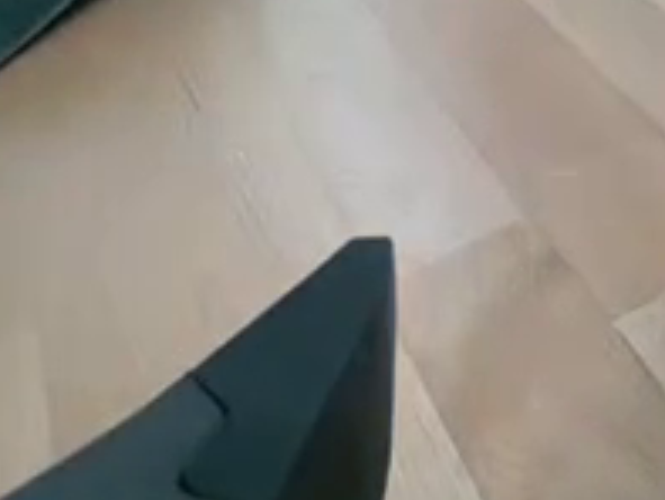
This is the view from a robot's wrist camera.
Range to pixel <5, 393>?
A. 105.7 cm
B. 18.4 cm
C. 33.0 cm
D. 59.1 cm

C

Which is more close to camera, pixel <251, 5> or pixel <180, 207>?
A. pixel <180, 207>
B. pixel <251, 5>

A

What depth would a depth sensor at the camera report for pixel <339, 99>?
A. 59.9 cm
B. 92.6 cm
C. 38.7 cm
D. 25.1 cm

C

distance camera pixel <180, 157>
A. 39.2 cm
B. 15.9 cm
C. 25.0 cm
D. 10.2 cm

A

